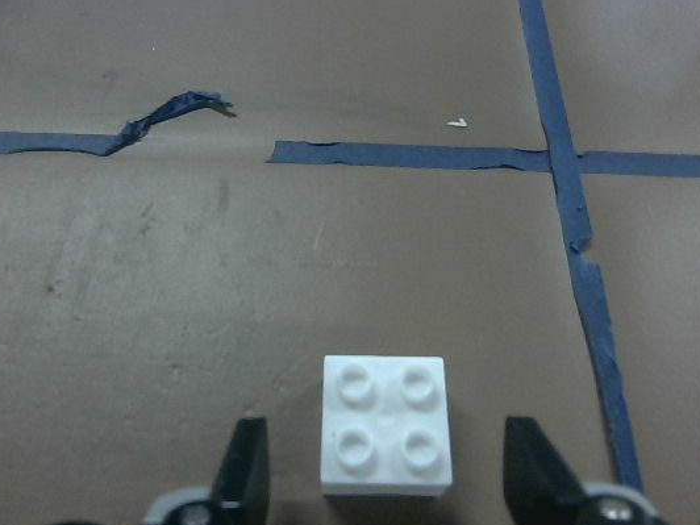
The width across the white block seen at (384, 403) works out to 3.1 cm.
